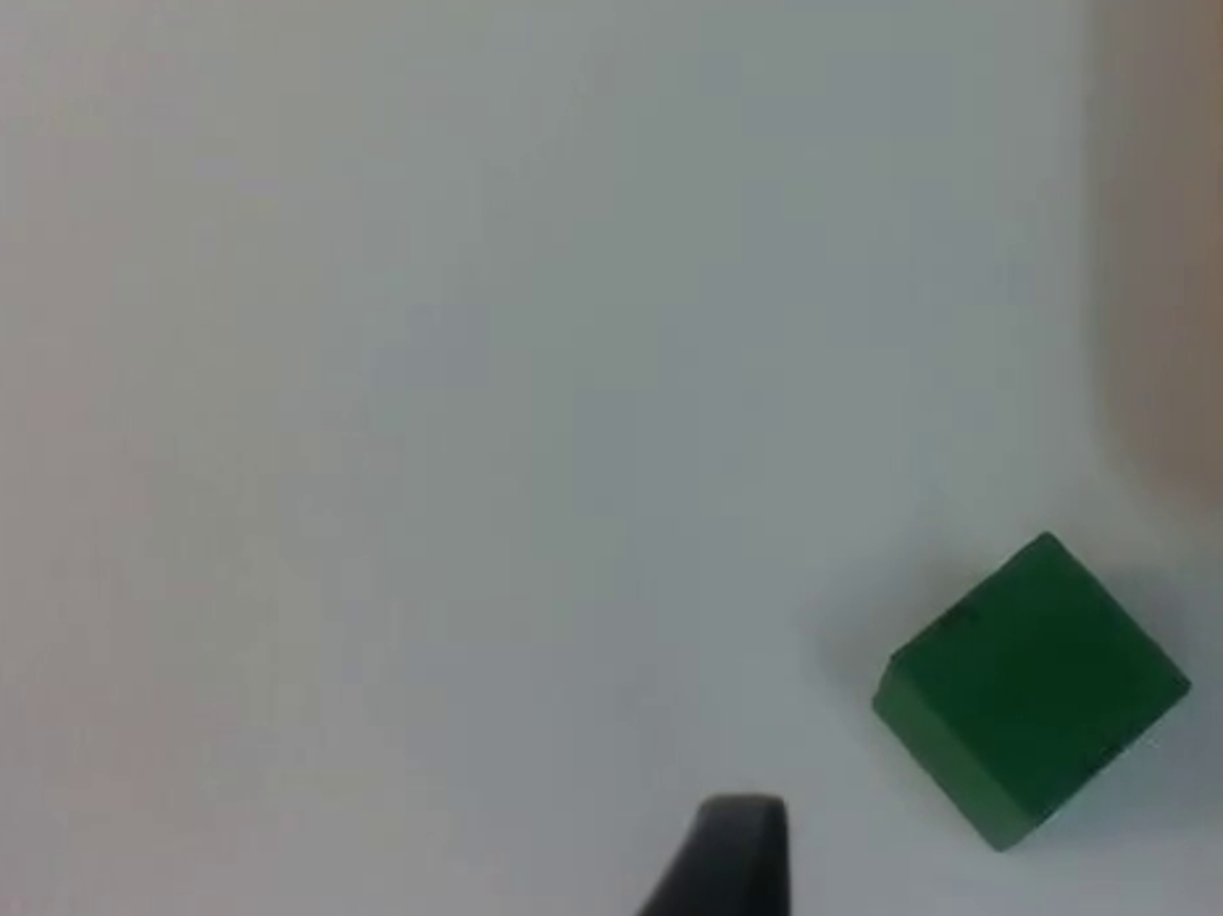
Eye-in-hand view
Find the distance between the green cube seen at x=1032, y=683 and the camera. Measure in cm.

35.6

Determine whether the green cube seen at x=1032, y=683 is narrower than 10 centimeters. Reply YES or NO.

YES

